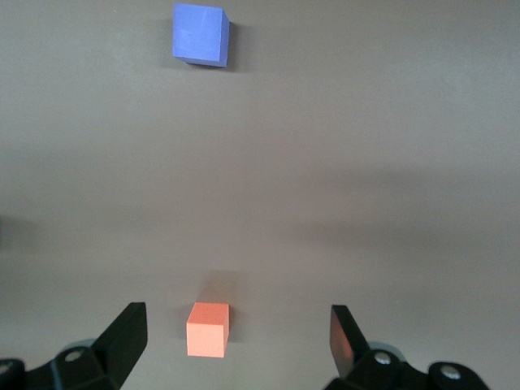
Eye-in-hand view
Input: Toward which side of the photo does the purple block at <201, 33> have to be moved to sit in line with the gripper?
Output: right
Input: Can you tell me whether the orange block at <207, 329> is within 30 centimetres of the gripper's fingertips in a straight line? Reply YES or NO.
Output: NO
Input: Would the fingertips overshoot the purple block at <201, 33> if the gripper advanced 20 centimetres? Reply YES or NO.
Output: NO
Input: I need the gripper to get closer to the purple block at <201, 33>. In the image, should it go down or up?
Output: up
